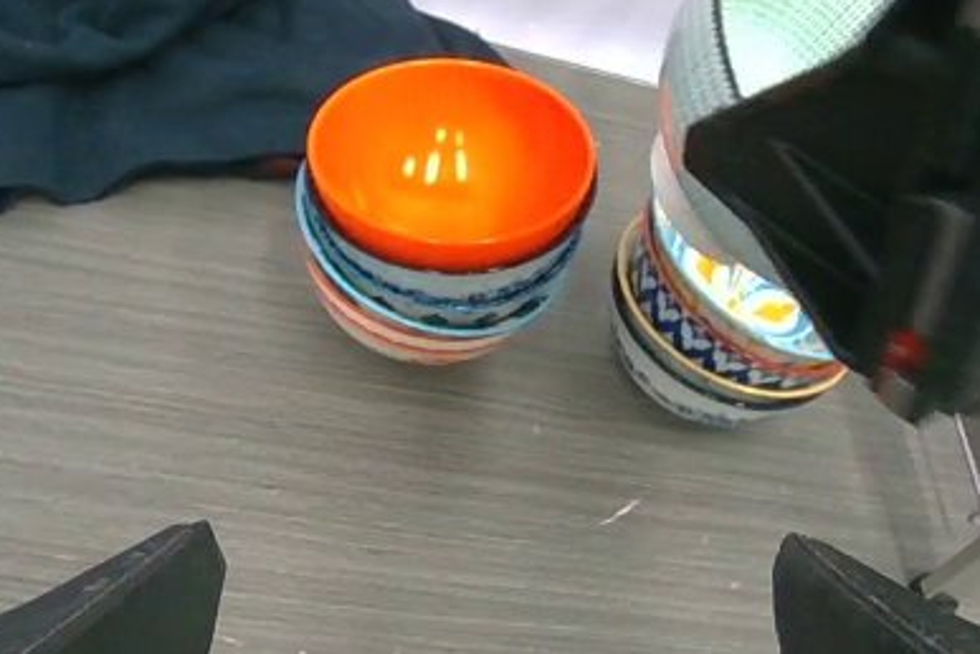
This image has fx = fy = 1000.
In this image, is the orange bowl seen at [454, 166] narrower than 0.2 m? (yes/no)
yes
